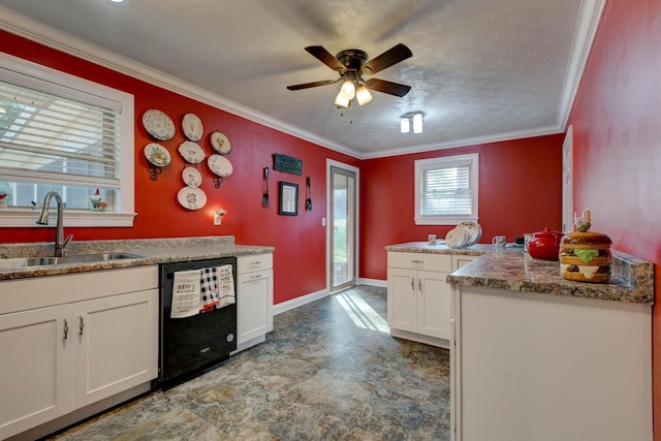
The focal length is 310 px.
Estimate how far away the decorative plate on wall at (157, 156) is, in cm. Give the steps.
Edge pixels: (144, 155), (170, 155)
True size ≈ 21.9 cm
Size in pixels = 170 - 144 = 26 px
Depth = focal length · true size / size in pixels = 310 · 21.9 / 26 = 261.1 cm
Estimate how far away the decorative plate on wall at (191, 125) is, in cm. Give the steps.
Edge pixels: (192, 113), (192, 141)
True size ≈ 25.6 cm
Size in pixels = 141 - 113 = 28 px
Depth = focal length · true size / size in pixels = 310 · 25.6 / 28 = 283.4 cm
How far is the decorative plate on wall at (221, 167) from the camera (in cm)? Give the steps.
Edge pixels: (207, 166), (233, 166)
True size ≈ 25.0 cm
Size in pixels = 233 - 207 = 26 px
Depth = focal length · true size / size in pixels = 310 · 25.0 / 26 = 298.1 cm
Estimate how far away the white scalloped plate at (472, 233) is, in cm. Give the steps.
Edge pixels: (465, 221), (475, 244)
True size ≈ 23.4 cm
Size in pixels = √((475 - 465)² + (244 - 221)²) = 25 px
Depth = focal length · true size / size in pixels = 310 · 23.4 / 25 = 290.2 cm
